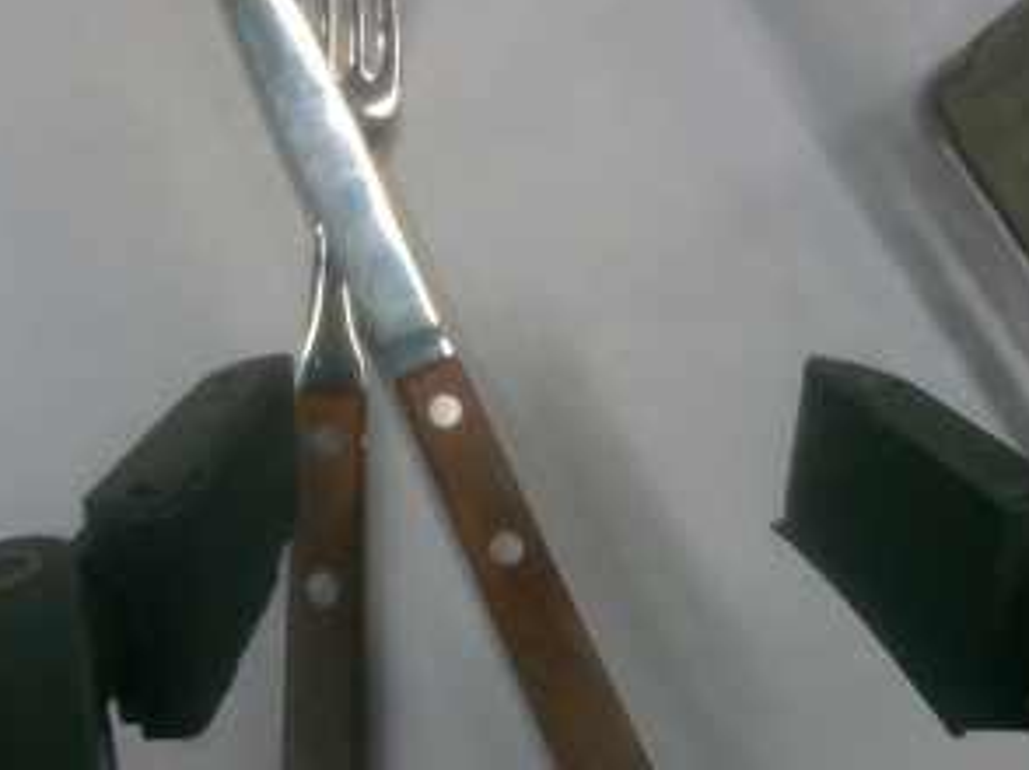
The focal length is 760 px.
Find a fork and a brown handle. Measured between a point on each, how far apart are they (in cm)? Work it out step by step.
Fork: at (348, 8), depth ≈ 16.3 cm
Brown handle: at (575, 708), depth ≈ 13.7 cm
Offset in the image plane ≈ 14.5 cm
Depth offset = 16.3 - 13.7 = 2.6 cm
Straight-line distance = √(offset in the image plane² + depth offset²) = √(14.5² + 2.6²) = 14.7 cm
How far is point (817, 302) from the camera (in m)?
0.157
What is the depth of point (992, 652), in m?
0.067
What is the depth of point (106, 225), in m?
0.157
